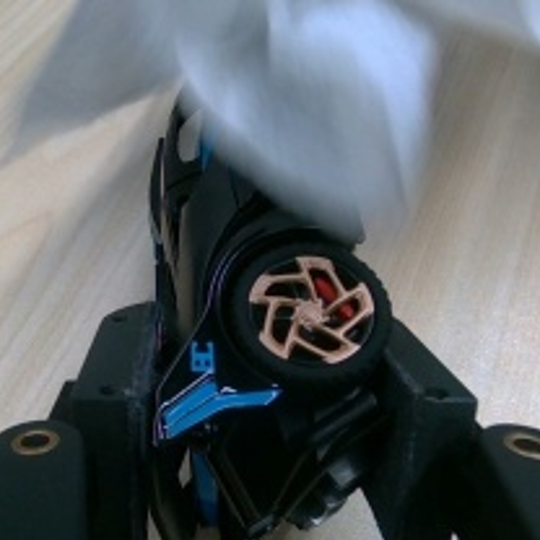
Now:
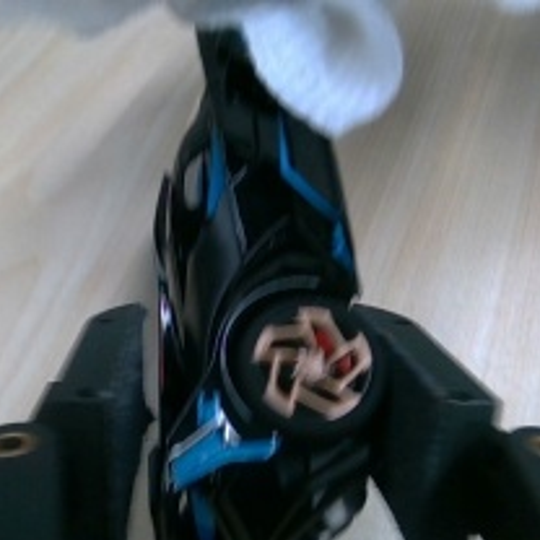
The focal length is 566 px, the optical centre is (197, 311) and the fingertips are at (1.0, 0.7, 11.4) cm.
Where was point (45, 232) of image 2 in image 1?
[59, 188]
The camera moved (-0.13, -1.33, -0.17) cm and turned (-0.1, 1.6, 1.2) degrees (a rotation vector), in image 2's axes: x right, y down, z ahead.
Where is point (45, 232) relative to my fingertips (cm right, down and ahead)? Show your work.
Match in image 1: (59, 188)
Lens distortion: small
Without the rotation = (59, 188) rotated by (0.1, -1.6, -1.2) degrees = (39, 189)
Shift in y = 189 - 232 = -43 px
Pixels from centre = 189 - 311 = -122 px
Depth = (focal length * move down - pixels from centre * move ahead) / shift = (566 * (-1.33) - (-122) * (-0.17)) / (-43) = (-752.78 - 20.74) / (-43) = -773.52 / (-43) = 18.0 cm
Right of the camera = (x - centre x) * depth / focal length = (45 - 197) * 18.0 / 566 = -4.8 cm
Down from the camera = (y - centre y) * depth / focal length = (232 - 311) * 18.0 / 566 = -2.5 cm
Offset = (right, down, depth) - fingertips = (-4.8, -2.5, 18.0) - (1.0, 0.7, 11.4) = (-5.8, -3.2, 6.6) cm
Would closing now pinch that exact spot? no
